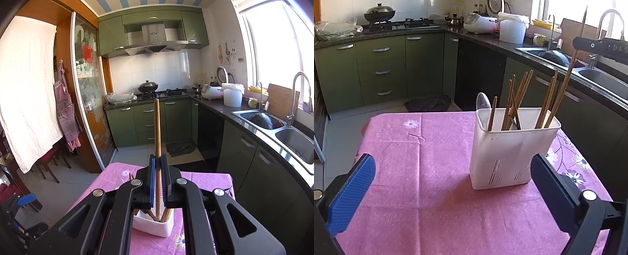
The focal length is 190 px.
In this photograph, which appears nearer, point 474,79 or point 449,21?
point 474,79

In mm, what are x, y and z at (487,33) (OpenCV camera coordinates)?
(157, -806, 1470)

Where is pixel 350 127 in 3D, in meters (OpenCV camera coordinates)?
(-1.110, 0.031, 1.482)

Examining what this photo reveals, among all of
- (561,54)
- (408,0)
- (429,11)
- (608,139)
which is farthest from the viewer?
(429,11)

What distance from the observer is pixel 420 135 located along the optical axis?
0.484m

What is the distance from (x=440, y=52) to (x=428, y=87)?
1.297 ft

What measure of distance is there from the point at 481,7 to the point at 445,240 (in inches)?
83.35

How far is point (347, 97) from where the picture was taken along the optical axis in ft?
4.881

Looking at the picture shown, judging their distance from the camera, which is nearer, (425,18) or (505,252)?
(505,252)

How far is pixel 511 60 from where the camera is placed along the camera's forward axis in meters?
1.066

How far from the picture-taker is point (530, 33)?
135.5 centimetres

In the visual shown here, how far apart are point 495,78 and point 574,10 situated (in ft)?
3.087

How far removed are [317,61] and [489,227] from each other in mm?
1726

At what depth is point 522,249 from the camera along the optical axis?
26.6 centimetres

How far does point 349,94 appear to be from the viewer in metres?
1.488

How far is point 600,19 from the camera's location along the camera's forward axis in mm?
801

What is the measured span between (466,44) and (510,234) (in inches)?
55.73

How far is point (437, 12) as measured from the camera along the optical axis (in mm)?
1980

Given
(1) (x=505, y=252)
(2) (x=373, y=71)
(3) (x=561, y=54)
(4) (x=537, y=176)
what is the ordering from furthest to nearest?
(2) (x=373, y=71), (3) (x=561, y=54), (1) (x=505, y=252), (4) (x=537, y=176)

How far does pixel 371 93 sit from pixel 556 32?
5.761 ft

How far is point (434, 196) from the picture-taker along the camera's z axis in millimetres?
343

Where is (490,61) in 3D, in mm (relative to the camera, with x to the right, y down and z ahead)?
(140, -448, 1233)
